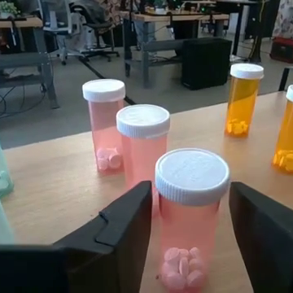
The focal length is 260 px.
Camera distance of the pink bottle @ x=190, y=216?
0.091 metres
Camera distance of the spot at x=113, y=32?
3.781 metres
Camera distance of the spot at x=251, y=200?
0.083 metres
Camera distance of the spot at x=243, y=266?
0.124 metres
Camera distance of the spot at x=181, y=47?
3.018 metres
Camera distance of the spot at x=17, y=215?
0.160 metres
